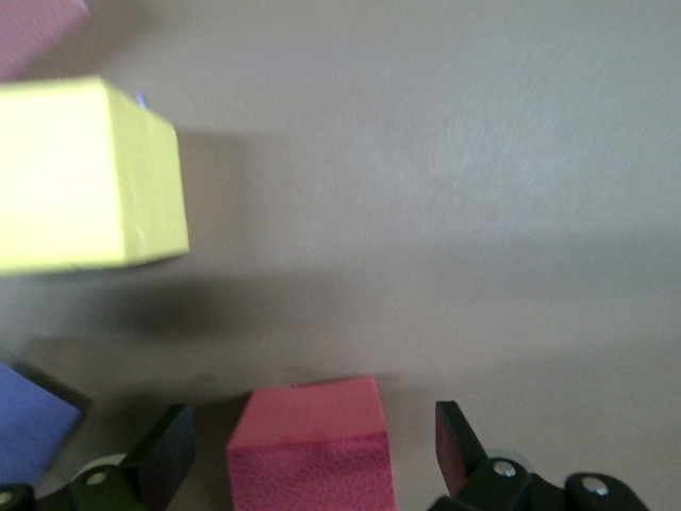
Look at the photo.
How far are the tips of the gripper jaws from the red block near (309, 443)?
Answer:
Roughly 2.0 cm.
